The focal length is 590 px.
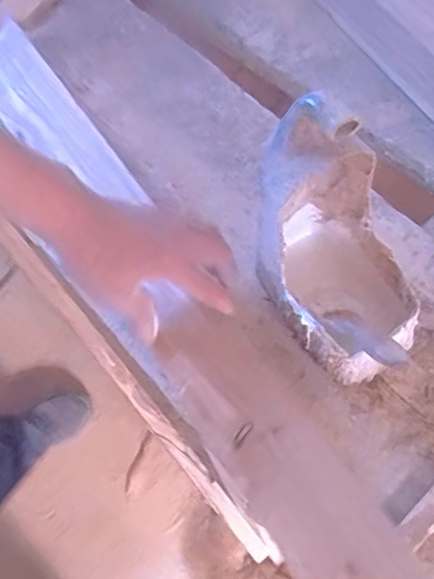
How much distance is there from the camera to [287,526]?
436 mm

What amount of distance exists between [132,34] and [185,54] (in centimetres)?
8.6

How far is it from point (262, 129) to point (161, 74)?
172 mm

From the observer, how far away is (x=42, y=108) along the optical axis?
68.9 cm

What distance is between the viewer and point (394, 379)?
516 mm

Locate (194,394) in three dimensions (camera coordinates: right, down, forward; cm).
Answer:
(-1.7, 8.6, 48.8)

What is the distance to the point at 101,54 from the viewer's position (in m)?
0.806

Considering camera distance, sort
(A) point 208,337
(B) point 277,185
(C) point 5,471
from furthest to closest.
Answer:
(C) point 5,471
(A) point 208,337
(B) point 277,185

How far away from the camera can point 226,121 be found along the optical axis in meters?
0.704

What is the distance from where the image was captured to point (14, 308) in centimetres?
140.1

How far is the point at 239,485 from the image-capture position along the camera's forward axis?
461 mm

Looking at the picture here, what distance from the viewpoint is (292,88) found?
2.484 ft

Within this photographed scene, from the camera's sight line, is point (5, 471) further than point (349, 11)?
Yes

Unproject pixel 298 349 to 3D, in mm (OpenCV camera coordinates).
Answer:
(76, 55, 540)

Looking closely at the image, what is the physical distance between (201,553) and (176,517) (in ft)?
0.272

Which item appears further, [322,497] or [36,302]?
[36,302]

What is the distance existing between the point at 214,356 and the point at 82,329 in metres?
0.374

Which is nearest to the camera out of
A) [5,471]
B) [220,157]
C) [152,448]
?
[220,157]

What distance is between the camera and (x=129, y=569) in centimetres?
112.2

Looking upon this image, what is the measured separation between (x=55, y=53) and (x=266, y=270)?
1.615 feet

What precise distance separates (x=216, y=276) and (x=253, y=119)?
0.887 ft

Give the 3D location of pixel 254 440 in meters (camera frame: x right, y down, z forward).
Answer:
(0.031, 0.118, 0.461)
